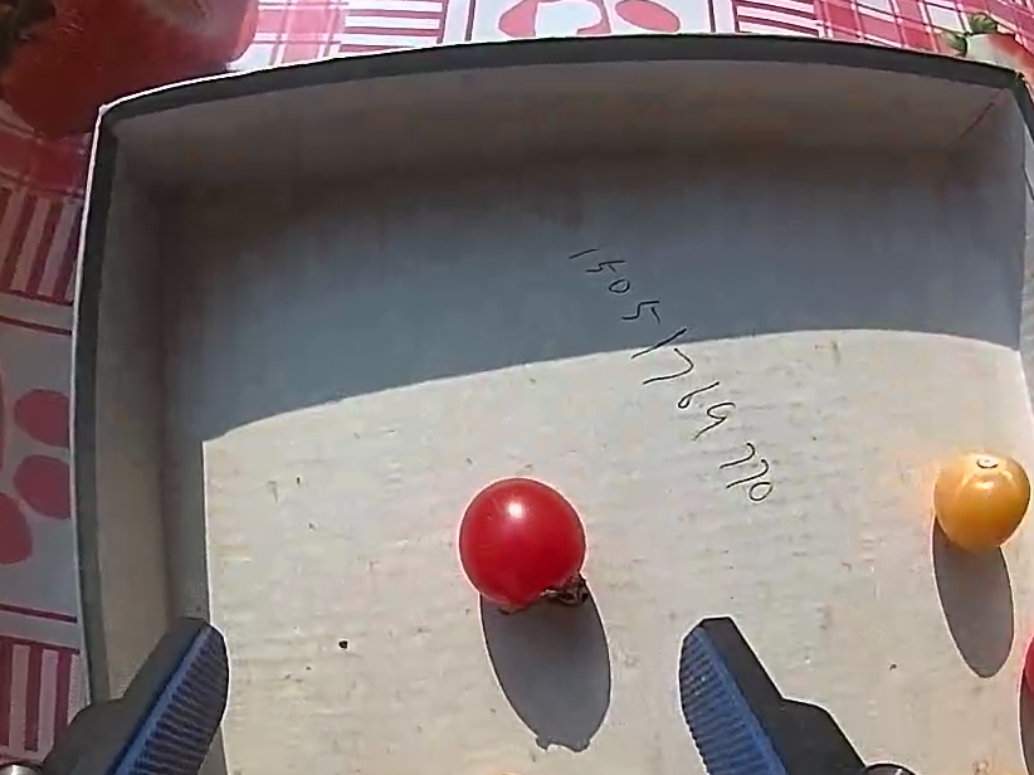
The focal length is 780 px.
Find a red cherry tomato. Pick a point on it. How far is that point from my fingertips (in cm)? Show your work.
Where the fingertips would meet: pixel (450, 626), depth ≈ 13.1 cm
Red cherry tomato: pixel (522, 541), depth ≈ 13.0 cm
Ahead = object depth - fingertip depth = 13.0 - 13.1 = -0.1 cm
Right of the fingertips ≈ 1.2 cm
Down from the fingertips ≈ -1.5 cm
Straight-line distance = sqrt(ahead^2 + right^2 + down^2) = sqrt((-0.1)^2 + 1.2^2 + (-1.5)^2) = 1.9 cm
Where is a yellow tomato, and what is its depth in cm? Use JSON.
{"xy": [981, 500], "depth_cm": 13.3}
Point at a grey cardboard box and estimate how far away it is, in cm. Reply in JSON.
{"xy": [574, 69], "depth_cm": 13.9}
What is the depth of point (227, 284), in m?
0.159
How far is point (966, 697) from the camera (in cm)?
13.9
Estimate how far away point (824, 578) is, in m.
0.145
